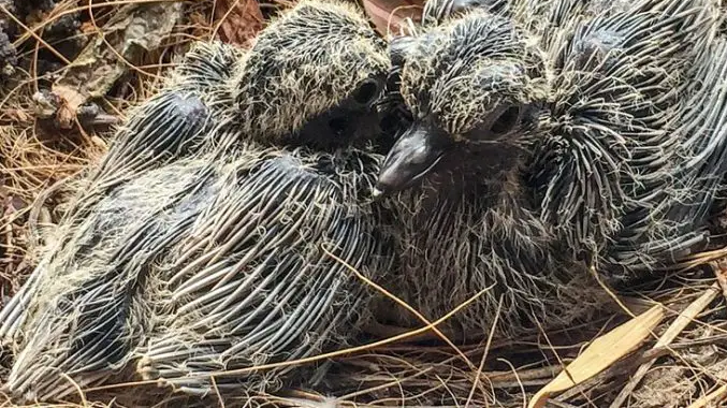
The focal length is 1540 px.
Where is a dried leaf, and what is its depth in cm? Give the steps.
Position in the image: (112, 55)
Endpoints: (56, 115), (179, 3)
Apparent span = √((179 − 56)² + (115 − 3)²) = 166 px
True span ≈ 2.9 cm
Depth = focal length × true span ÷ apparent span = 1540 × 2.9 ÷ 166 = 26.9 cm
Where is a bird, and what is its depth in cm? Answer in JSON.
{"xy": [570, 118], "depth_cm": 22.7}
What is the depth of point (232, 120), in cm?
23.6
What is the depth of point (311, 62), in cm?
22.1
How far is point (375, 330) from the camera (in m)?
0.240
